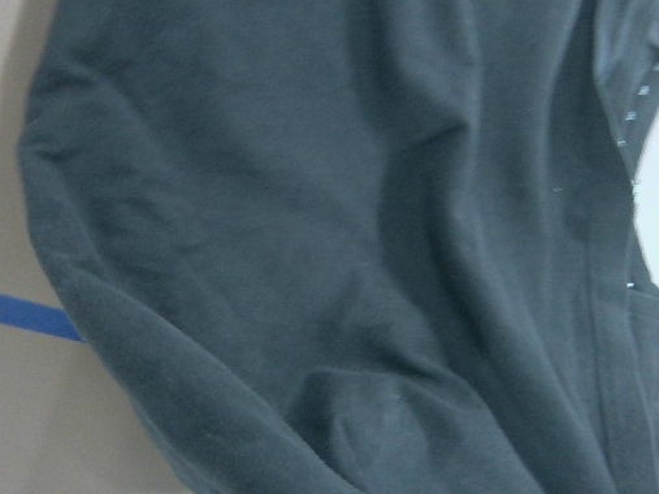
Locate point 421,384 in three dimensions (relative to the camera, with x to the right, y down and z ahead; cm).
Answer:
(4.4, 6.6, 28.6)

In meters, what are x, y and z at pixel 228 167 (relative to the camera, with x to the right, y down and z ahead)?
(-0.039, -0.030, 0.233)

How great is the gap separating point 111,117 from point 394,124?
12.1cm

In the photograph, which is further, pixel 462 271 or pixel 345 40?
pixel 462 271

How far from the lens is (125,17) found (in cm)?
20.8

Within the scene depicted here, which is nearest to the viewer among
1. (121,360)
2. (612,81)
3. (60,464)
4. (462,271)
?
(121,360)

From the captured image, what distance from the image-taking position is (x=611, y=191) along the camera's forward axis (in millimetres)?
365

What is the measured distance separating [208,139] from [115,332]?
0.078 meters

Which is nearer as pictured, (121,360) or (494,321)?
(121,360)

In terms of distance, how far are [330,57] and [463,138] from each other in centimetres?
7.7

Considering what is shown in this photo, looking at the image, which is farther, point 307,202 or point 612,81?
point 612,81

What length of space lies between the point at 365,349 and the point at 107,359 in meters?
0.117

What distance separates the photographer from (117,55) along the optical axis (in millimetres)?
209

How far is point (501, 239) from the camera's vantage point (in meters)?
0.324

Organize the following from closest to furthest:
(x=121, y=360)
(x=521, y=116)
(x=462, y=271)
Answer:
(x=121, y=360), (x=462, y=271), (x=521, y=116)

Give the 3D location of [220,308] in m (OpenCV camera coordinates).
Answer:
(-0.043, 0.024, 0.237)

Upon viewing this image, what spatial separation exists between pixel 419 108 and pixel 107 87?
0.437 feet

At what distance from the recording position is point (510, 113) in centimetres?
31.2

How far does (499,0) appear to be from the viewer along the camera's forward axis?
11.64 inches

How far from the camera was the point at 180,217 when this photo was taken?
0.226m

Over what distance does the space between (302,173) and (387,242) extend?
0.056m

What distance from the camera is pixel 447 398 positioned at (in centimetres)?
29.3

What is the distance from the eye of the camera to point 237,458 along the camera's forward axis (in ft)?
0.575
